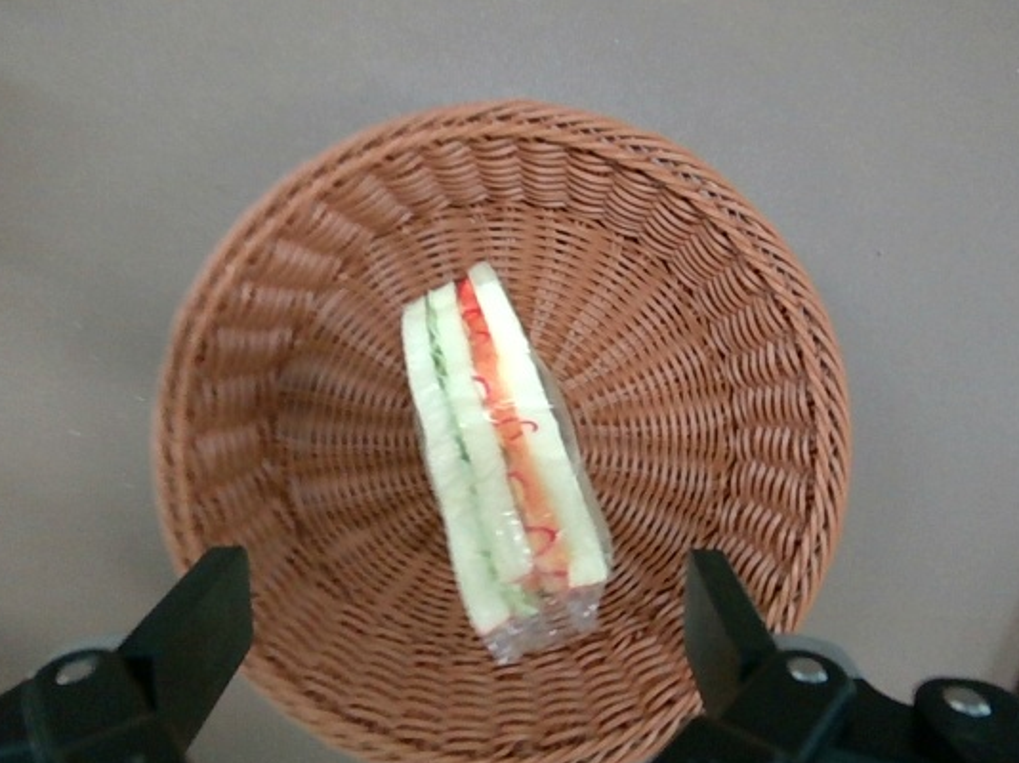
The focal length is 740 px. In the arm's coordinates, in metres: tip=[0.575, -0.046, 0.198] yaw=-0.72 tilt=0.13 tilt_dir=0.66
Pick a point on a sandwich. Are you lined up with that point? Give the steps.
Sandwich: at (504, 470)
Where the gripper would land: (485, 463)
Offset right in the image ~ 0.007 m
Offset up in the image ~ -0.003 m
Image right, in the arm's axes = (cos(yaw), sin(yaw)) = (cos(-0.72), sin(-0.72)) = (0.752, -0.659)
Image up, in the arm's axes = (-sin(yaw), cos(yaw)) = (0.659, 0.752)
Move = offset right * image right + offset up * image up = 0.007 * (0.752, -0.659) + (-0.003) * (0.659, 0.752) = (0.003, -0.007) m
New position = tip + move = (0.575, -0.046) + (0.003, -0.007) = (0.578, -0.053) m
Length of the move = sqrt(0.003**2 + (-0.007)**2) = 0.008 m
Lined up (within 0.02 m)? 0.008 < 0.02, so yes
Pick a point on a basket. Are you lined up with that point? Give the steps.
Basket: at (294, 279)
Where the gripper would land: (485, 463)
Offset right in the image ~ -0.086 m
Offset up in the image ~ 0.067 m
Image right, in the arm's axes = (cos(yaw), sin(yaw)) = (cos(-0.72), sin(-0.72)) = (0.752, -0.659)
Image up, in the arm's axes = (-sin(yaw), cos(yaw)) = (0.659, 0.752)
Move = offset right * image right + offset up * image up = -0.086 * (0.752, -0.659) + 0.067 * (0.659, 0.752) = (-0.021, 0.107) m
New position = tip + move = (0.575, -0.046) + (-0.021, 0.107) = (0.554, 0.061) m
Length of the move = sqrt((-0.021)**2 + 0.107**2) = 0.109 m
Lined up (within 0.02 m)? 0.109 >= 0.02, so no
